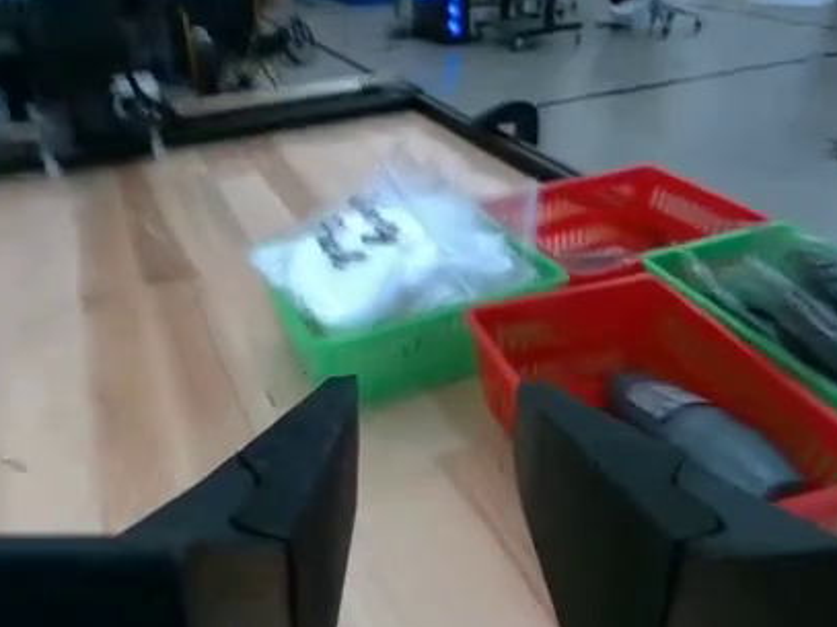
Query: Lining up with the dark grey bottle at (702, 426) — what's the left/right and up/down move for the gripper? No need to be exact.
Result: 5 inches right / 4 inches down
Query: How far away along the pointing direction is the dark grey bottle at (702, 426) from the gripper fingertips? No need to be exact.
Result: roughly 6 inches
